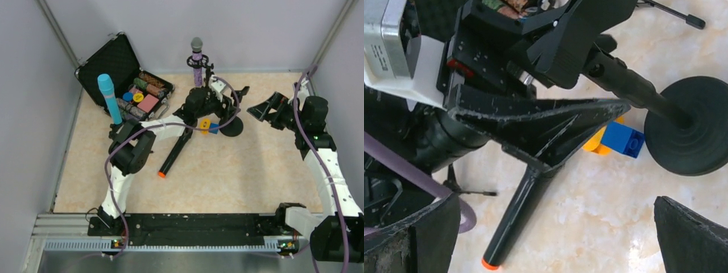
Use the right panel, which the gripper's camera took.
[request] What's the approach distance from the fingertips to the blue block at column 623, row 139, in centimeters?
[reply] 18
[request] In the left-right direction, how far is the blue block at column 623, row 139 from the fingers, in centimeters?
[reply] right: 7
